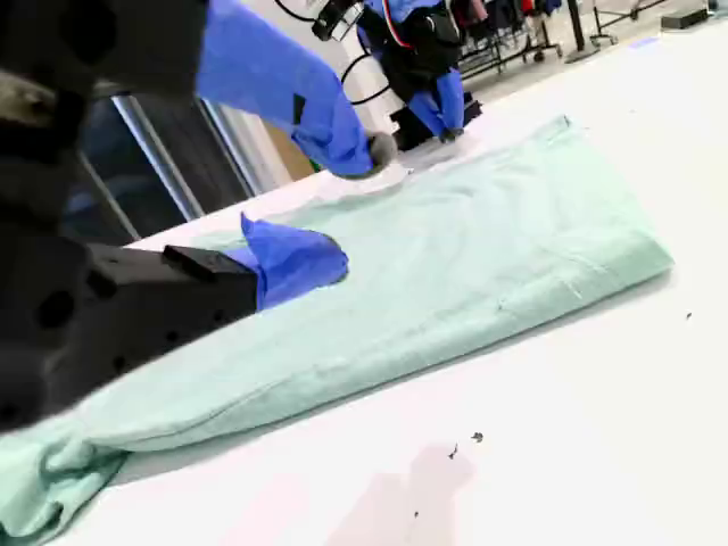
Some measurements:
how far is point (472,418) from point (224,424) in real life
Measure in meters. Just the number. 0.090
Which of point (224,424) and point (548,481) is the camera farther from? point (224,424)
What distance separates point (366,524) from point (548,481)? Measure in meters. Just the number. 0.044
Can you tell how far point (366,524) is from the camera? Measure in meters. Just the number. 0.119
Which is closer to where the photo was taken from, point (603,435) or point (472,418)? point (603,435)
